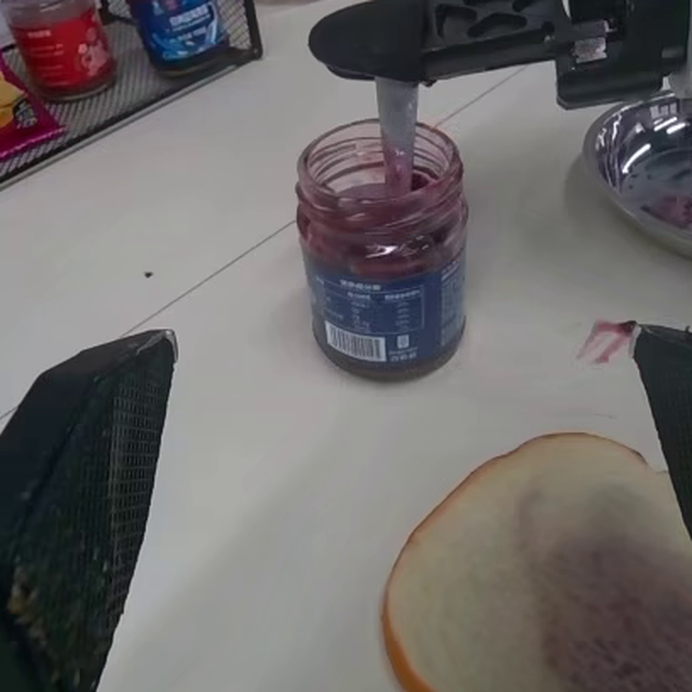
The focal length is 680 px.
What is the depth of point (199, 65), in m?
0.466
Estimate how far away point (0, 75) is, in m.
0.377
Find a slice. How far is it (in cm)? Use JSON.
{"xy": [552, 577], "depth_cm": 17.8}
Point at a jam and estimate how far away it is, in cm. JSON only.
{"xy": [382, 253], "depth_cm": 21.2}
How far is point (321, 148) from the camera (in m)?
0.223
